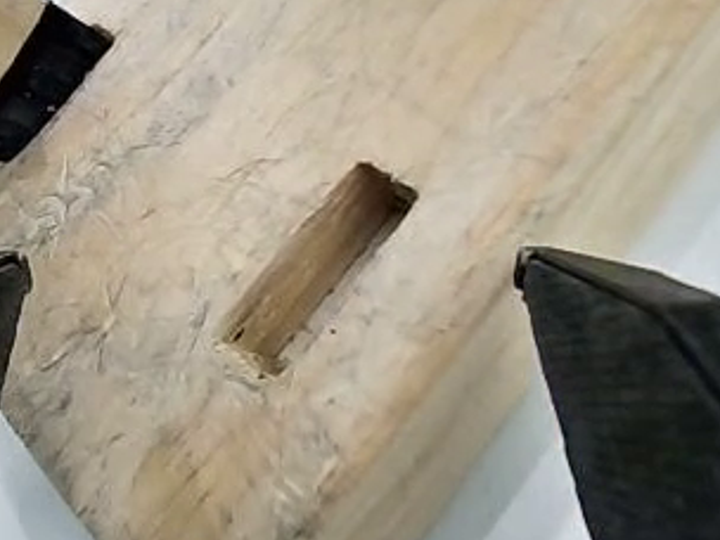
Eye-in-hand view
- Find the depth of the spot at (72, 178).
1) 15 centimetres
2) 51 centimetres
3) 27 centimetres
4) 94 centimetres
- 1
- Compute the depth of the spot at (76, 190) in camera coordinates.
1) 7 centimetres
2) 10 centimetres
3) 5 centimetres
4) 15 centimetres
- 4
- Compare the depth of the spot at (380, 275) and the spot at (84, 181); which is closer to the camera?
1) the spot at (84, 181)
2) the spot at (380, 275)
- 2
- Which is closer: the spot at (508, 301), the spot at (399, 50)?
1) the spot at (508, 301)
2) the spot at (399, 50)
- 1
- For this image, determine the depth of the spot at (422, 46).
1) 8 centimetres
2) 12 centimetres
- 2
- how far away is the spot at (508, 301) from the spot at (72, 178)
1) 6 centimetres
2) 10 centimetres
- 2
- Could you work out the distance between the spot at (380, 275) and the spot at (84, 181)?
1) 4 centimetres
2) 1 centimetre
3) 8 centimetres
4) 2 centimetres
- 3
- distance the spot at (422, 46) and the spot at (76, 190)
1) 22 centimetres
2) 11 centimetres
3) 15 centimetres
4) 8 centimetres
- 4
